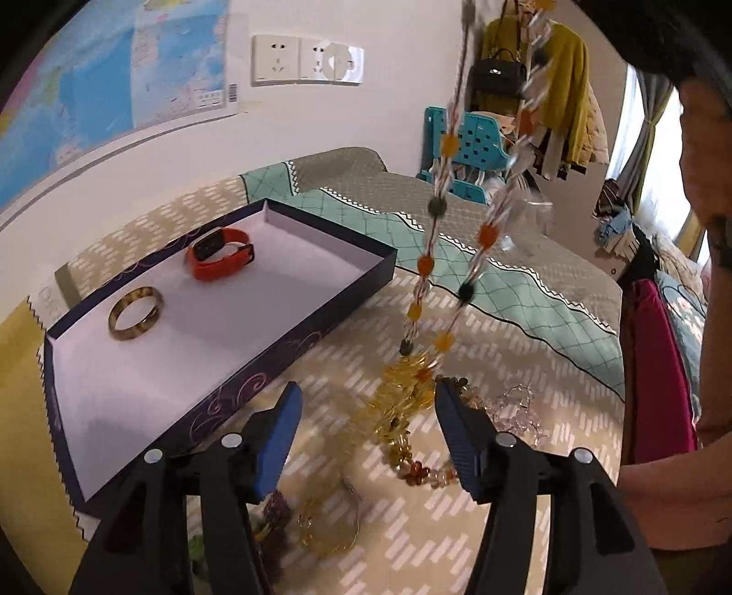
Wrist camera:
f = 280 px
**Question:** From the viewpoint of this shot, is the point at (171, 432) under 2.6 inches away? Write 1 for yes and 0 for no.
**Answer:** 0

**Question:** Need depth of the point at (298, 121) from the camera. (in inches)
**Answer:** Around 15.1 inches.

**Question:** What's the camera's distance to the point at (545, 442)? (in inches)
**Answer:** Around 5.7 inches.

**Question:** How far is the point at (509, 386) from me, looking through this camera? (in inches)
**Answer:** Close to 7.1 inches.

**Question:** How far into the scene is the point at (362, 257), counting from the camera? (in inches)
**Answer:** Depth: 10.2 inches.

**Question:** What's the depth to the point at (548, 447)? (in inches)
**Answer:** The point at (548, 447) sits about 5.5 inches away.

